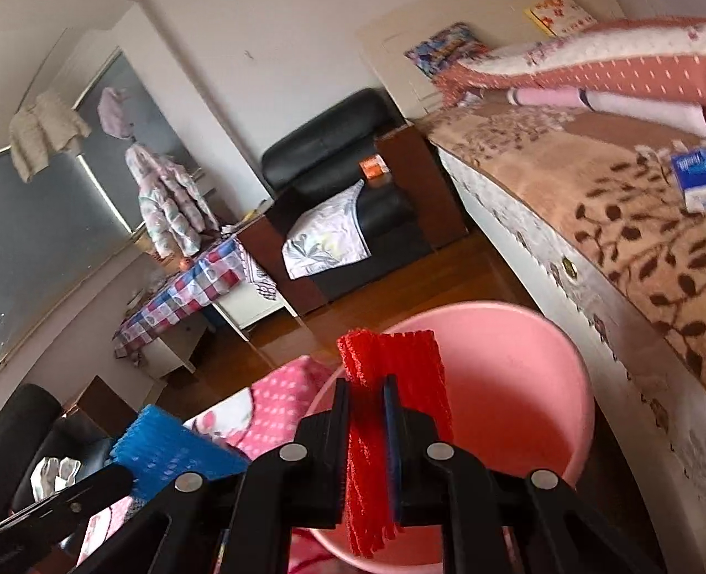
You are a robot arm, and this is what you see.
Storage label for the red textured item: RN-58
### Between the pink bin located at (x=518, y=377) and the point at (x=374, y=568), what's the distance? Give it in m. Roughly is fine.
0.2 meters

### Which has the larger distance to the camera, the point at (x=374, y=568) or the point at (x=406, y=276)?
The point at (x=406, y=276)

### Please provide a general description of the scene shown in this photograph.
The photograph shows a tilted view of a room with a bed on the right, dark seating against the wall, and clothes hanging near the window on the left. In the foreground, black gripper arms hold a red textured cloth-like item over a large pink tub. A blue textured item and pink polka-dot fabric are also visible nearby.

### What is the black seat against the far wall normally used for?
It is normally used for sitting and resting.

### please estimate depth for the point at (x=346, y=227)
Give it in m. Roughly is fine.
1.4 meters

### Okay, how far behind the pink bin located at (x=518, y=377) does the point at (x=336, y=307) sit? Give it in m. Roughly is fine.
1.4 meters

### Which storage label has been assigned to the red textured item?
RN-58

